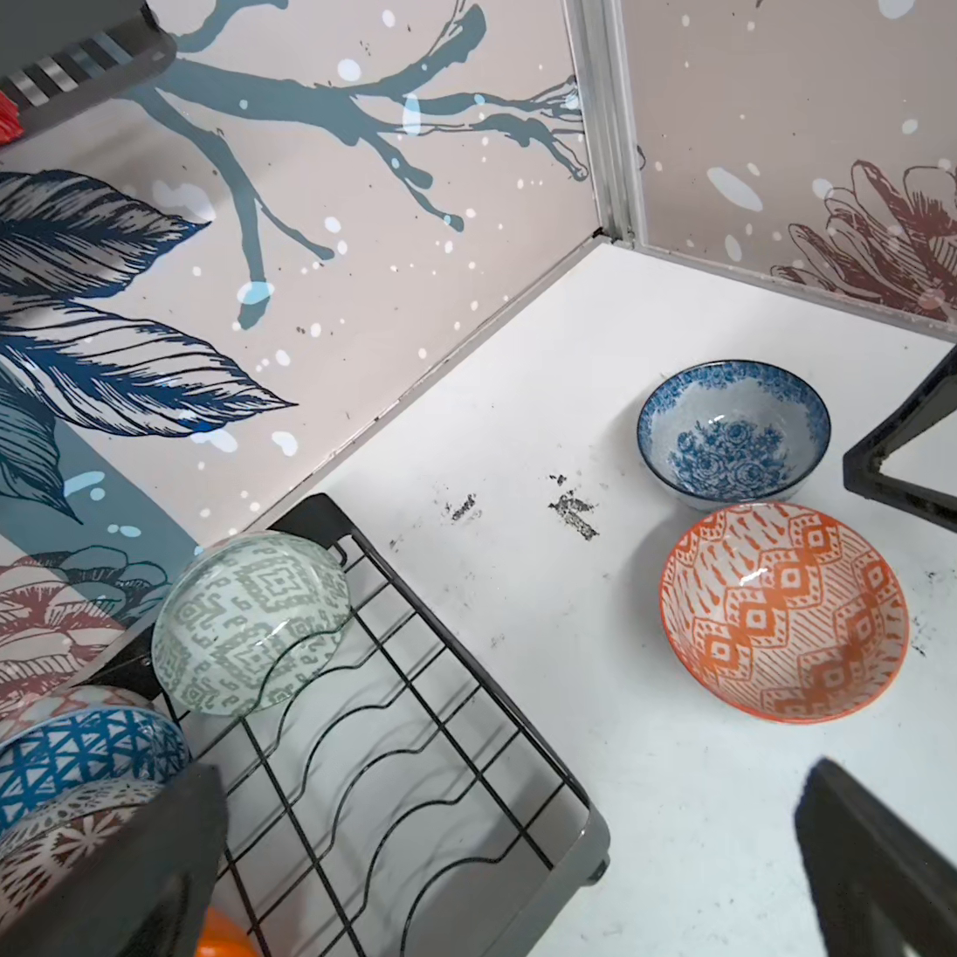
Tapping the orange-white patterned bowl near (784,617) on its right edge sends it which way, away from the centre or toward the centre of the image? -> Toward the centre
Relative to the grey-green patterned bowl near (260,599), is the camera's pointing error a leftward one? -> No
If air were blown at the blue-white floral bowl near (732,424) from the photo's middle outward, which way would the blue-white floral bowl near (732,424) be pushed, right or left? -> Right
